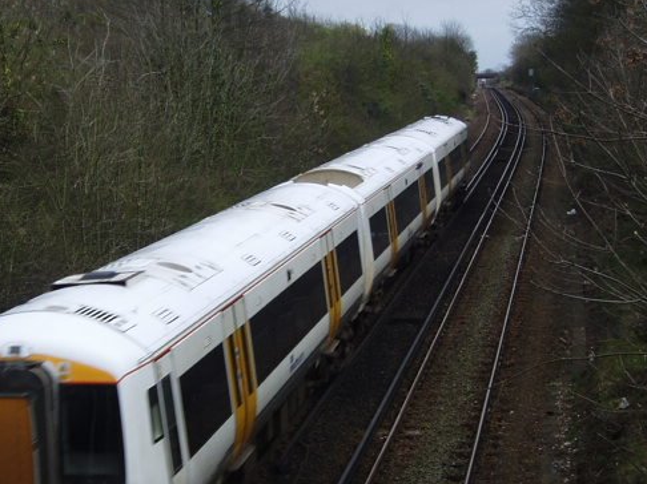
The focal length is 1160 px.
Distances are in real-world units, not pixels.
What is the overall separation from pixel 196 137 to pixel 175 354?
16.0 metres

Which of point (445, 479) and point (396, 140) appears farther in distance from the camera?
point (396, 140)

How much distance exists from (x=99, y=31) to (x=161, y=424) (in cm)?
2609

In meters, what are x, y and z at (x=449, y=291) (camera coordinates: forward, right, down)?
(22.16, 2.37, 0.95)

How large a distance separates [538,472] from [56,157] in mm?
8857

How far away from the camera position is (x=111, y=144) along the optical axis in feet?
59.2

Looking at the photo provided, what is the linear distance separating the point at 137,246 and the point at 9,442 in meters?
10.6

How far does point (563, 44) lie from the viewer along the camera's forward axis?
3338cm

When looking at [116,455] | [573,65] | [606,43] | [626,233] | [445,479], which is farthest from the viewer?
[573,65]

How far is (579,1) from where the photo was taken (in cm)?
3003

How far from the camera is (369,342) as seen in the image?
18418 millimetres

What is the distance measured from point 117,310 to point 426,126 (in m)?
21.4

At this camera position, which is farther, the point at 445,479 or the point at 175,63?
the point at 175,63

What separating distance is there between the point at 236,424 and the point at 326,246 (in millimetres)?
4858

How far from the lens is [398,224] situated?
69.0 ft

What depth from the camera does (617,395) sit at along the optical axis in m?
14.6

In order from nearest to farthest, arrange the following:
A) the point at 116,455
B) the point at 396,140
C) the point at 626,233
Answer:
the point at 116,455 → the point at 626,233 → the point at 396,140

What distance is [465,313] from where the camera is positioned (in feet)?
67.6

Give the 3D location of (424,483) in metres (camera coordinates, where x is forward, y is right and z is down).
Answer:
(12.74, 1.11, 2.66)

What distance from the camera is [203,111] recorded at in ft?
85.6

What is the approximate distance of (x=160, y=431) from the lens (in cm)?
871

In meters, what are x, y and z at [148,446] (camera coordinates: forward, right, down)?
(8.43, -1.29, 1.51)

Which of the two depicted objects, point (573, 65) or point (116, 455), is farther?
point (573, 65)
